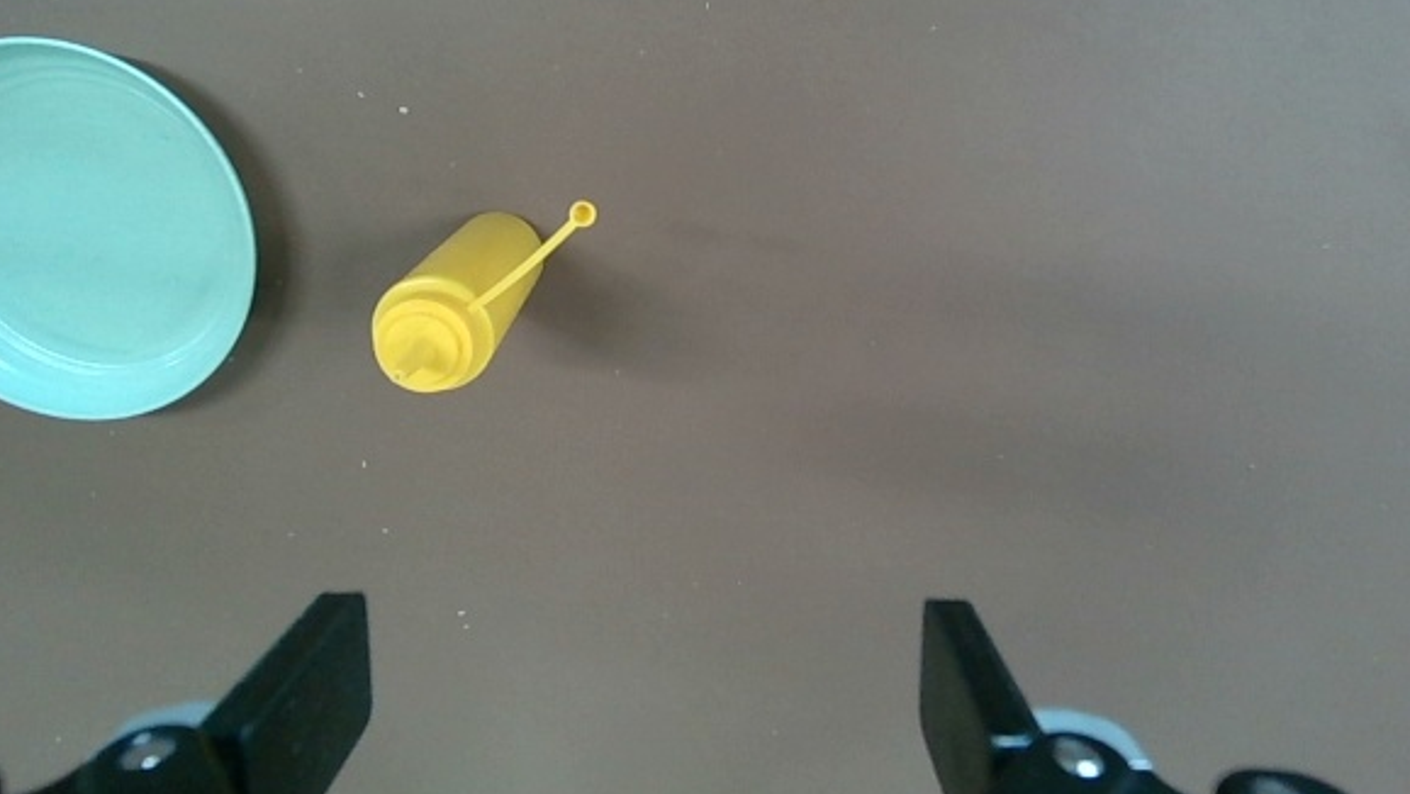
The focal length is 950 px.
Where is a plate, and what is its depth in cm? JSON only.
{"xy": [91, 213], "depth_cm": 49.4}
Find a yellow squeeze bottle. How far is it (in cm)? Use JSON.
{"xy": [437, 327], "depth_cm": 35.6}
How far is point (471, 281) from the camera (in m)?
0.380
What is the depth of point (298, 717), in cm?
12.4
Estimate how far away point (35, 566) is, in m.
0.553
